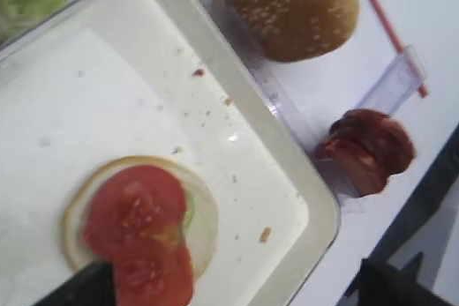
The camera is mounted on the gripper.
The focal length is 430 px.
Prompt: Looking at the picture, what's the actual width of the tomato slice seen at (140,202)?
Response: 3.8 cm

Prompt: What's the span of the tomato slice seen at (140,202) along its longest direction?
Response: 5.7 cm

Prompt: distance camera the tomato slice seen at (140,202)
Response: 23.9 cm

